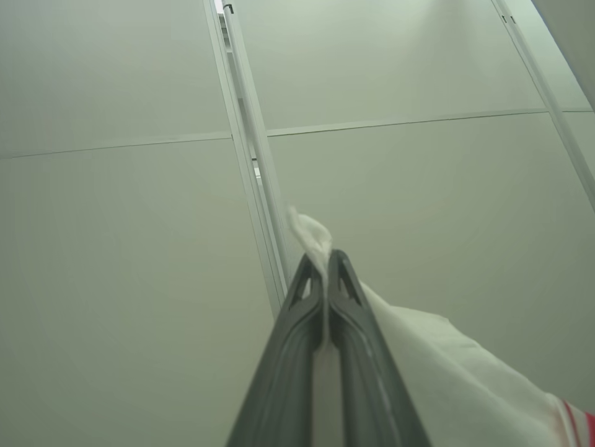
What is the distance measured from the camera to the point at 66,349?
54.3 cm

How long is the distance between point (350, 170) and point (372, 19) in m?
0.542

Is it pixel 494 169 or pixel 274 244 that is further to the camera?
pixel 494 169

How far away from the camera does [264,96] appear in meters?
0.782

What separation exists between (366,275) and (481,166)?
507 millimetres

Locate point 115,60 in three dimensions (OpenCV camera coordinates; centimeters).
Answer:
(-42.4, -38.2, 75.8)

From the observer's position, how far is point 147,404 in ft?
1.751

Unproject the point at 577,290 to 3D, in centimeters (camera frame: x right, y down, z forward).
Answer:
(81.3, 19.5, 77.1)

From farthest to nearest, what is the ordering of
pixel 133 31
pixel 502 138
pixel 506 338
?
pixel 502 138 → pixel 133 31 → pixel 506 338

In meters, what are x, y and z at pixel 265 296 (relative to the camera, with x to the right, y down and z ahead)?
(-0.063, 0.151, 0.633)

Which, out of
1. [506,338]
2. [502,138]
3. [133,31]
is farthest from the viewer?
[502,138]

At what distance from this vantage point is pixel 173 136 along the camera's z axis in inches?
28.26

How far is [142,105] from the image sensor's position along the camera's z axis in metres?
0.730

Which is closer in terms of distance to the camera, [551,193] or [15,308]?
[15,308]

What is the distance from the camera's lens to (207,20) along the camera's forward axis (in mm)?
849

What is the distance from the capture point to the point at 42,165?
25.37 inches

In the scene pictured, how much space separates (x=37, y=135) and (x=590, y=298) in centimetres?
144.6

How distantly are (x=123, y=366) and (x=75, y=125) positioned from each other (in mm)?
505

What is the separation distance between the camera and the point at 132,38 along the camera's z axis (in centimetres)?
78.8

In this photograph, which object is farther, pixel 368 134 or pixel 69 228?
pixel 368 134

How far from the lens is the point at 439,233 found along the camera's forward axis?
0.748 m

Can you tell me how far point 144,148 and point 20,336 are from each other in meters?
0.414

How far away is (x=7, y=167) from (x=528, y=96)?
4.724 ft
